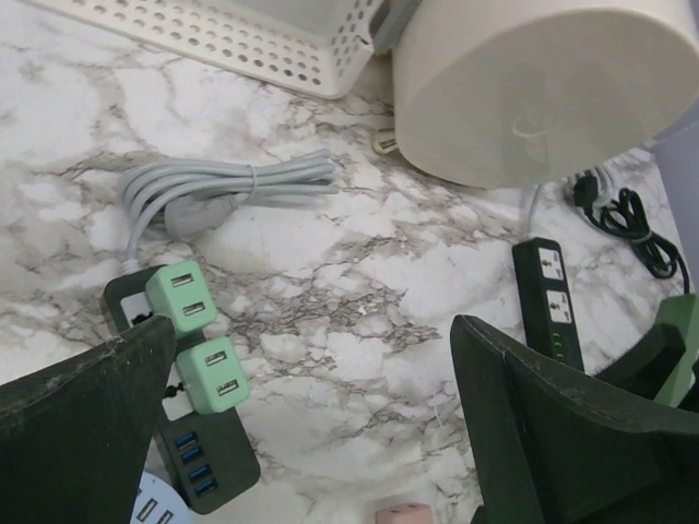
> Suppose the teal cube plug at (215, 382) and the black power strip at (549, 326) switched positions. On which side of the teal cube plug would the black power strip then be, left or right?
left
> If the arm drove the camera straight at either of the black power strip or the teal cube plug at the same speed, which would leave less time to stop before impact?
the teal cube plug
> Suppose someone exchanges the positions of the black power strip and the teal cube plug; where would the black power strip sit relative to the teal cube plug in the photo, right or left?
left
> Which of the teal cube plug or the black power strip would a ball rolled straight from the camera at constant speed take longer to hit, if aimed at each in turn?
the black power strip
